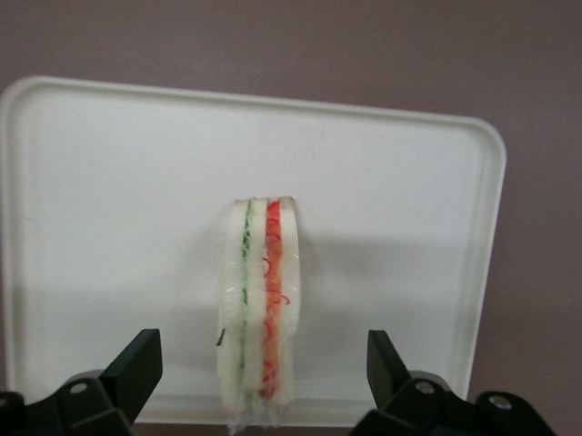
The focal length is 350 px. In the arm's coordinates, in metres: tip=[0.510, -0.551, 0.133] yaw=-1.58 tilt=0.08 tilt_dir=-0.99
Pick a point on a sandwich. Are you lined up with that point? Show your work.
Sandwich: pixel (259, 313)
Spot straight below the gripper: (267, 286)
Error right in the image: about -0.006 m
Error up in the image: about -0.017 m
Image right, in the arm's axes = (cos(yaw), sin(yaw)) = (cos(-1.58), sin(-1.58)) = (-0.009, -1.000)
Image up, in the arm's axes = (-sin(yaw), cos(yaw)) = (1.000, -0.009)
Move = error right * image right + error up * image up = -0.006 * (-0.009, -1.000) + (-0.017) * (1.000, -0.009) = (-0.017, 0.006) m
New position = tip + move = (0.510, -0.551) + (-0.017, 0.006) = (0.493, -0.545) m
Length of the move = sqrt((-0.017)^2 + 0.006^2) = 0.018 m
Lined up (within 0.02 m)? 0.018 < 0.02, so yes
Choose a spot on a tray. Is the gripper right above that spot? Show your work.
Tray: pixel (108, 201)
Spot straight below the gripper: (267, 286)
Error right in the image: about -0.123 m
Error up in the image: about 0.057 m
Image right, in the arm's axes = (cos(yaw), sin(yaw)) = (cos(-1.58), sin(-1.58)) = (-0.009, -1.000)
Image up, in the arm's axes = (-sin(yaw), cos(yaw)) = (1.000, -0.009)
Move = error right * image right + error up * image up = -0.123 * (-0.009, -1.000) + 0.057 * (1.000, -0.009) = (0.058, 0.122) m
New position = tip + move = (0.510, -0.551) + (0.058, 0.122) = (0.568, -0.429) m
Length of the move = sqrt(0.058^2 + 0.122^2) = 0.135 m
Lined up (within 0.02 m)? 0.135 >= 0.02, so no
